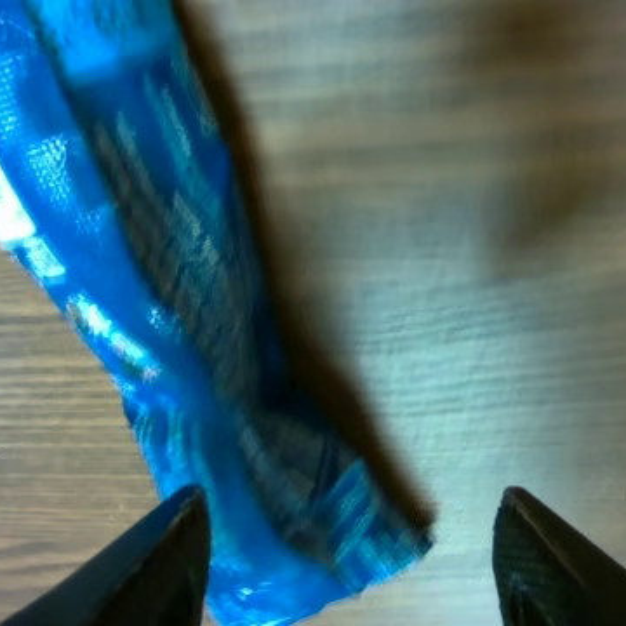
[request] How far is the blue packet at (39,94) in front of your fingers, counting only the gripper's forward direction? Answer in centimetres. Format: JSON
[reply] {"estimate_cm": 1.9}
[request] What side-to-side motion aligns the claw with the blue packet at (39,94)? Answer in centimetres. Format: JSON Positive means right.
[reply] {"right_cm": -4.7}
